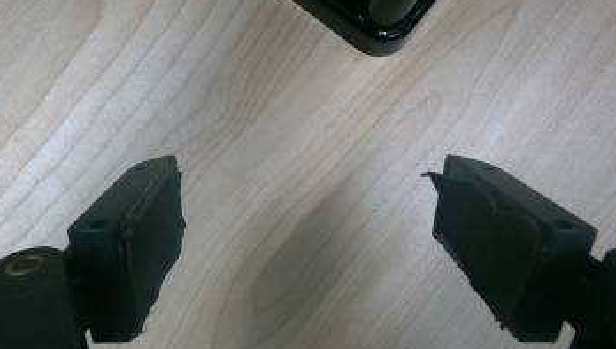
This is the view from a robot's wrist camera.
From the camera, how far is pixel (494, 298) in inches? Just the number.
3.1

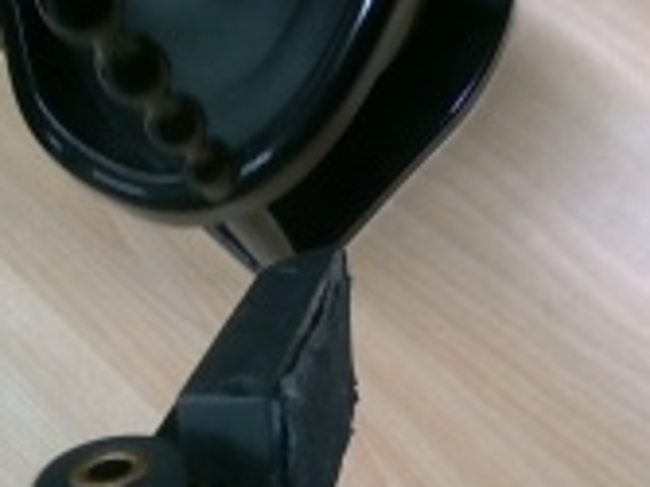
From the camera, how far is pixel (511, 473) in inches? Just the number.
13.0

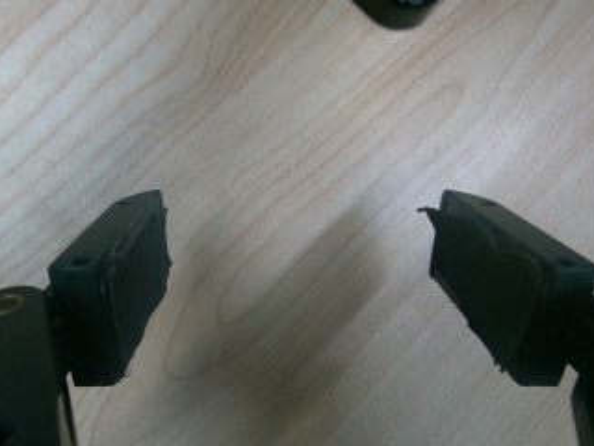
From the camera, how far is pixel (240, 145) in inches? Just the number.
4.8

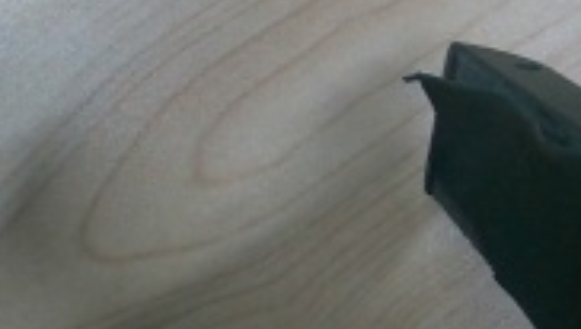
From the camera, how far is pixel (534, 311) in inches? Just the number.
3.3

